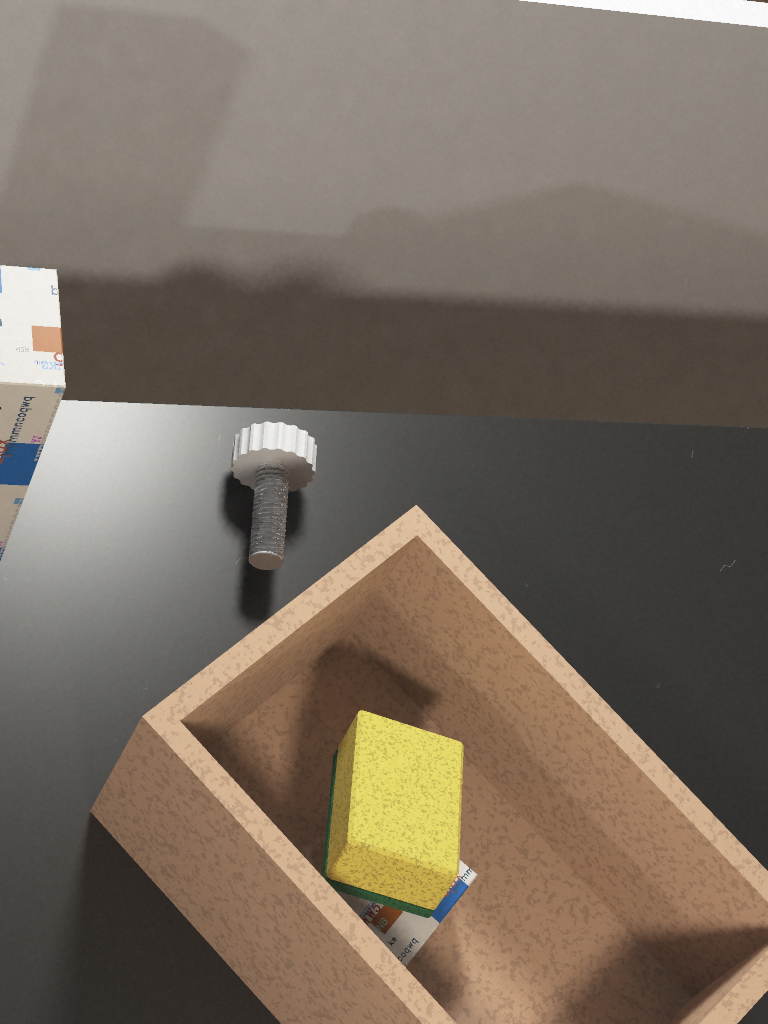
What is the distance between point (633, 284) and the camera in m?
1.640

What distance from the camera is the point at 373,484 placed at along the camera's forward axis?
1343 mm

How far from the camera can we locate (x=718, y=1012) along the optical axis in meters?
1.107

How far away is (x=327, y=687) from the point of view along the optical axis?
1262mm

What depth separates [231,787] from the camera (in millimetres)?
1083

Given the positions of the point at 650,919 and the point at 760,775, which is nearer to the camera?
the point at 650,919

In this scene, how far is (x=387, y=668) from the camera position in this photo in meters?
1.276

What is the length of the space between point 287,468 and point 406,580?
11.7cm

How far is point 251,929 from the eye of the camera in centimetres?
112.7

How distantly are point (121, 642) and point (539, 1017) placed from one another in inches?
11.82

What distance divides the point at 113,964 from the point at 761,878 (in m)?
0.330

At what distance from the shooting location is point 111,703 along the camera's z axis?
121.9 cm

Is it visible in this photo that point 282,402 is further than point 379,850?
Yes

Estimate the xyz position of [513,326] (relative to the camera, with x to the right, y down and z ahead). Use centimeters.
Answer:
(9.5, -13.6, 166.6)

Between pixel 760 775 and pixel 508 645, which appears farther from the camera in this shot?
pixel 760 775

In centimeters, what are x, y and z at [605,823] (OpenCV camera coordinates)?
(11.7, 16.5, 120.8)

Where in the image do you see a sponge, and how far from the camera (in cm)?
(394, 815), 113.2 cm

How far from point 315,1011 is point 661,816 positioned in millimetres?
203
